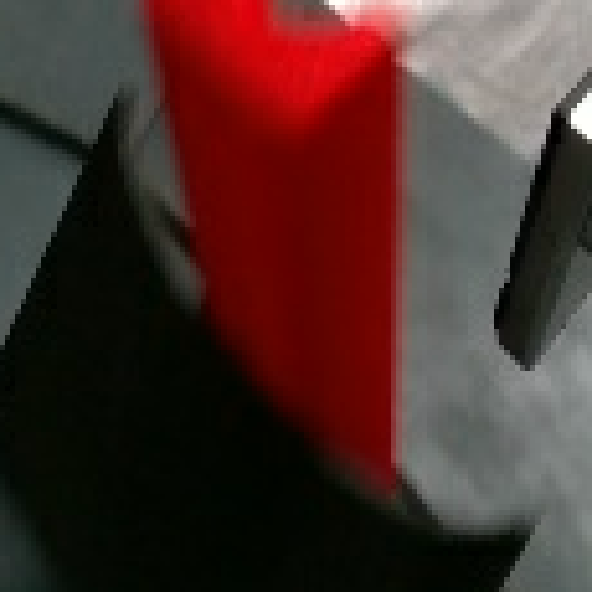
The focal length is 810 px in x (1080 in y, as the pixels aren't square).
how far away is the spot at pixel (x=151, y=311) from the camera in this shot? Somewhere near 17.8 centimetres.
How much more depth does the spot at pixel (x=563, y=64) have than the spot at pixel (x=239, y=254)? The spot at pixel (x=563, y=64) is 46.3 centimetres farther back.
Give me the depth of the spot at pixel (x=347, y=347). I'd say 15.0 centimetres.
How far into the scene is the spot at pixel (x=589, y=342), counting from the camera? The depth is 43.2 centimetres.
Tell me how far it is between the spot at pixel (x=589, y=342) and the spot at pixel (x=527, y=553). ~10.9 centimetres
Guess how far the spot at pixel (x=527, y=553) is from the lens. Around 36.5 centimetres.
